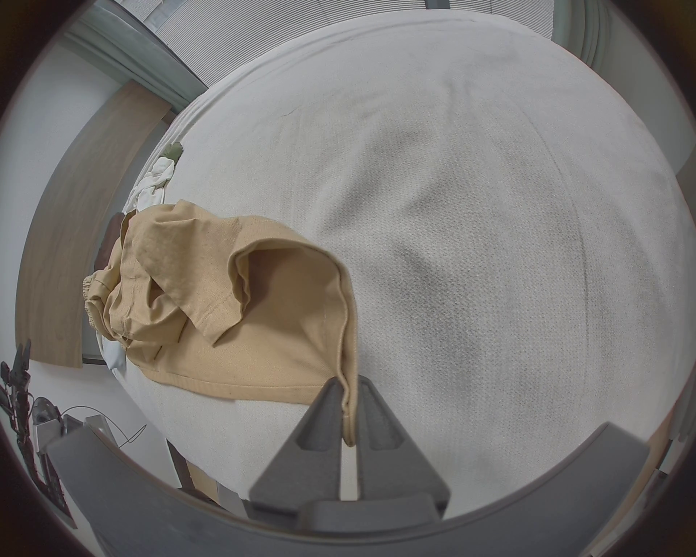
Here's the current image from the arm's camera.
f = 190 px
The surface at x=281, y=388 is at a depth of 4.4 inches.
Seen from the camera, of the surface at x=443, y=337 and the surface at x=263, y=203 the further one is the surface at x=263, y=203.
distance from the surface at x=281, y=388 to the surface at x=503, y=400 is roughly 5.4 inches
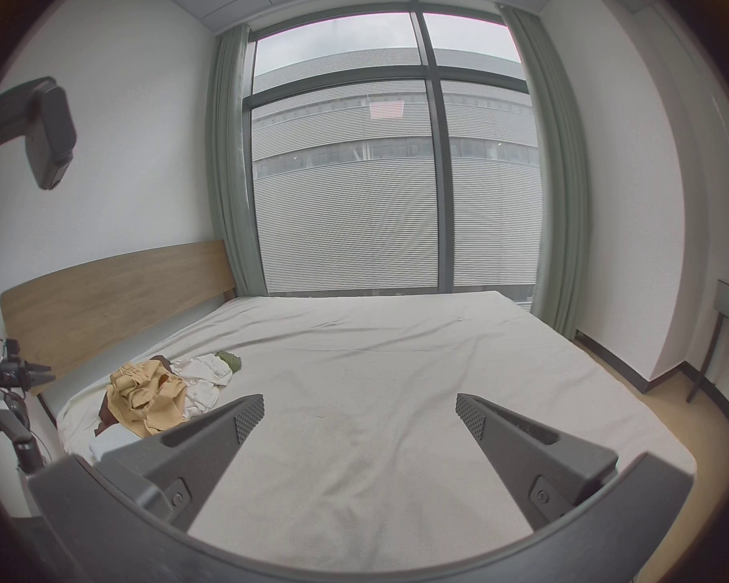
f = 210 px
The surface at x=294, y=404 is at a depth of 19.8 inches.
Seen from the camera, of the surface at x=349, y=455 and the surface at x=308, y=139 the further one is the surface at x=308, y=139.
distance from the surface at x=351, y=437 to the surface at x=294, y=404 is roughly 7.5 inches
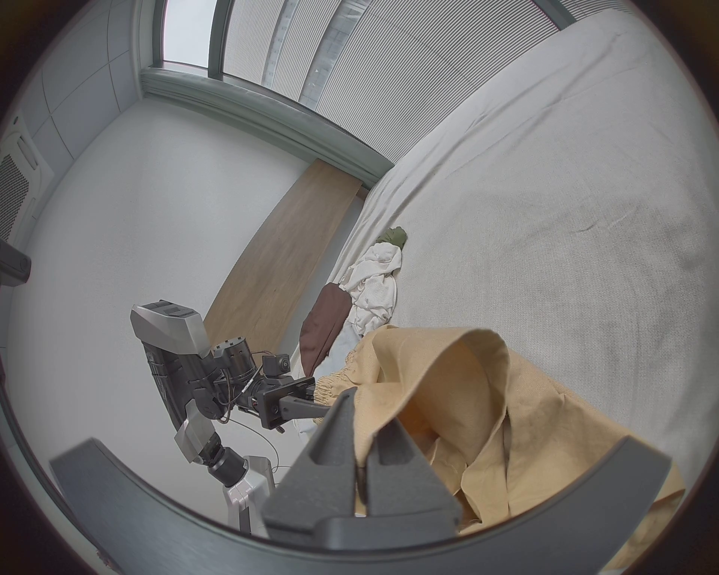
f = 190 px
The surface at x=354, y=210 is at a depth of 52.7 inches.
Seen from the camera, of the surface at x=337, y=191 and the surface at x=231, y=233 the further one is the surface at x=337, y=191.
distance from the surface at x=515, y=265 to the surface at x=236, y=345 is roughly 15.7 inches
